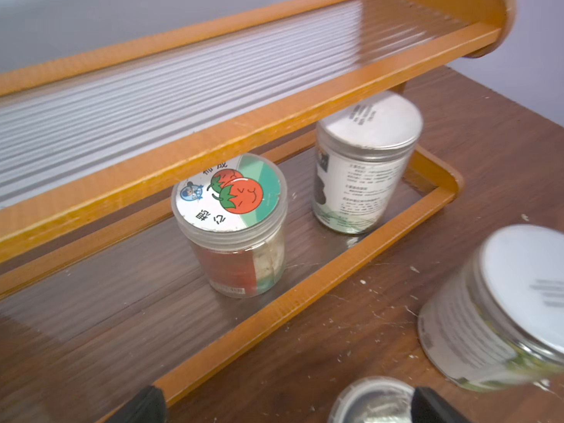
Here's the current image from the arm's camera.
[request] The white-lidded jar @ (x=369, y=122) - up or down from the gripper axis in the wrist image?
[reply] Up
[request] Does the white-lidded jar @ (x=369, y=122) appear on the right-hand side relative to the gripper? (Y/N)
[reply] Y
[request] how far is the hand from the tomato-lidded jar @ (x=230, y=194) at the finger tips
Round it.
[reply] 5 in
[request] Along the approach axis, how far is the white-lidded jar @ (x=369, y=122) ahead of the jaws? Round it.
[reply] 7 in
